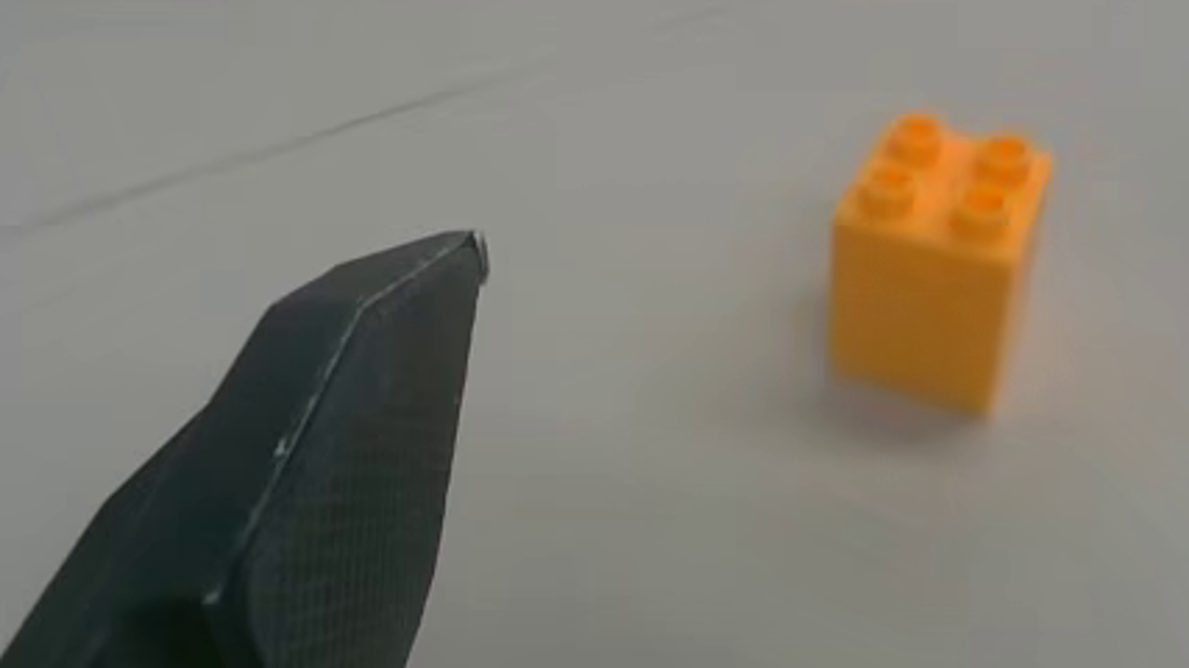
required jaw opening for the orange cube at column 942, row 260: 3.2 cm
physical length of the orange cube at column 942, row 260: 4.8 cm
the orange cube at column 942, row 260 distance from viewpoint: 17.9 cm
